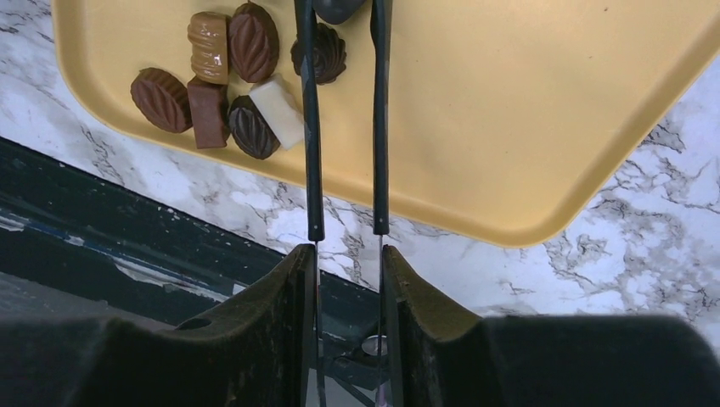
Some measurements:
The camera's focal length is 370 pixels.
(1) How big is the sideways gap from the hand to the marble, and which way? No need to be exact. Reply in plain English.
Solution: Around 22 cm right.
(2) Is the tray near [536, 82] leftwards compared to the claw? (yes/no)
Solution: no
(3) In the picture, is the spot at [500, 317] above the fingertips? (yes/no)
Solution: No.
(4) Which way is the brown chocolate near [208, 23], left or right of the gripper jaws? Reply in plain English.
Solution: Easy: left.
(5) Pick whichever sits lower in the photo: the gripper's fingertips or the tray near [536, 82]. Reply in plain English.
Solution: The gripper's fingertips are lower in the photo.
